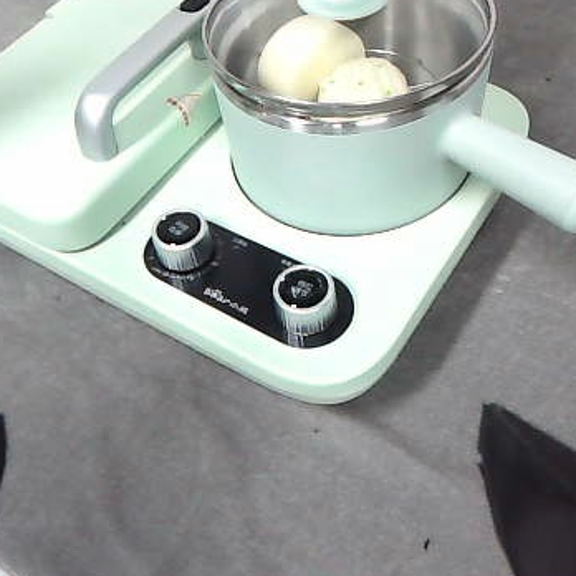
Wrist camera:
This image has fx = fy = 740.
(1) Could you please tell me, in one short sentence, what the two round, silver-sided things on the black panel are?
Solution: They are control knobs.
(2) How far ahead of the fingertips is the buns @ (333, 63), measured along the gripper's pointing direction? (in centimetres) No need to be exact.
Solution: 33cm
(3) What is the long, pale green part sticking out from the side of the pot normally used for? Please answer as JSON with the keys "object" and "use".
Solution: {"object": "pot handle", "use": "holding and lifting the pot"}
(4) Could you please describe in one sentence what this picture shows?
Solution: A mint-green countertop cooking appliance with two control knobs sits on a grey surface, with a lidded pot on its right side holding two pale, rounded food items.
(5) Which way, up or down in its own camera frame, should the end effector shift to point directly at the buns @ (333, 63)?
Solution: Up
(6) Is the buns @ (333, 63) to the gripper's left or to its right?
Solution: Right
